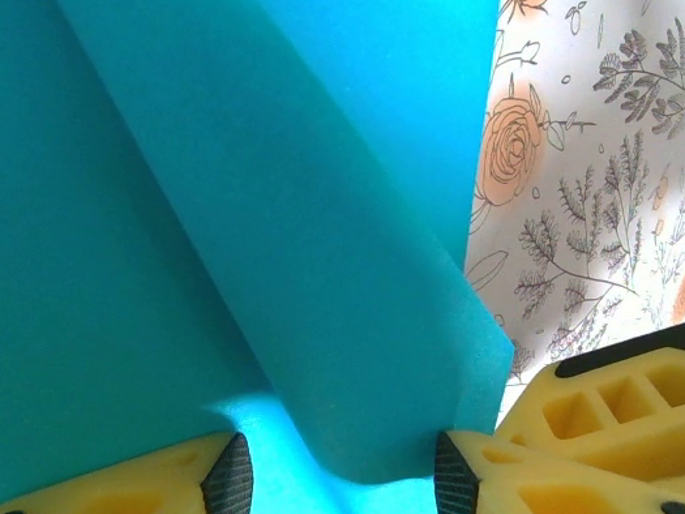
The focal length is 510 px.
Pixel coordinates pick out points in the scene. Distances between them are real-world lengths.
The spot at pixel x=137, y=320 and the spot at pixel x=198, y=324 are 10mm apart.
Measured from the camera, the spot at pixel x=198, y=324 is 78mm away.
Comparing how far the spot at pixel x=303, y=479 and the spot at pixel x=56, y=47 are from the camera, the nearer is the spot at pixel x=56, y=47.
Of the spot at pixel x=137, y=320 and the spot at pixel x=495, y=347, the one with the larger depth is the spot at pixel x=495, y=347.
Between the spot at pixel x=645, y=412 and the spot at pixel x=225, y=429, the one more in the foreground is the spot at pixel x=225, y=429.
